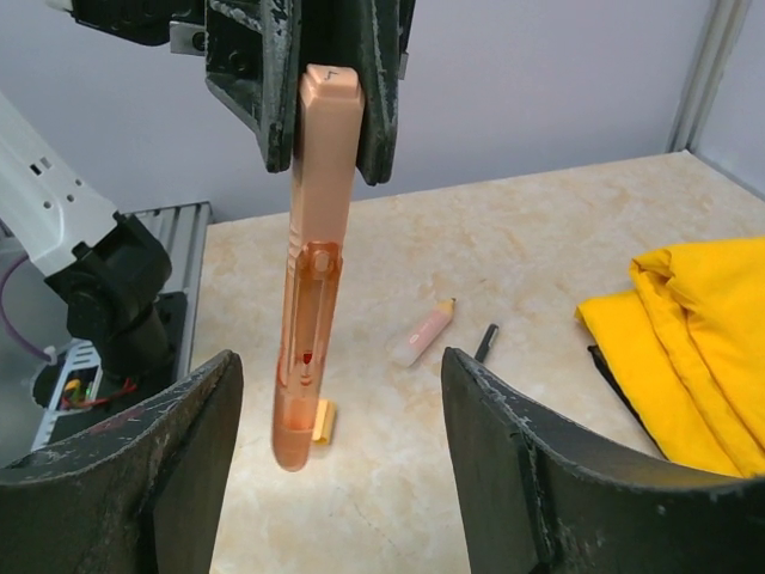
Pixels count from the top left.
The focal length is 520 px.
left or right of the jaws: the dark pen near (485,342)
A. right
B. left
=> A
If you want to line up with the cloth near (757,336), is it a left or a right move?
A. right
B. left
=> A
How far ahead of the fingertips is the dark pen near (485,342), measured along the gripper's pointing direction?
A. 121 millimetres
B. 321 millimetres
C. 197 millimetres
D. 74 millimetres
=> C
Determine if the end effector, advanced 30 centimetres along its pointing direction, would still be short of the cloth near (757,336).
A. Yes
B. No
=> B
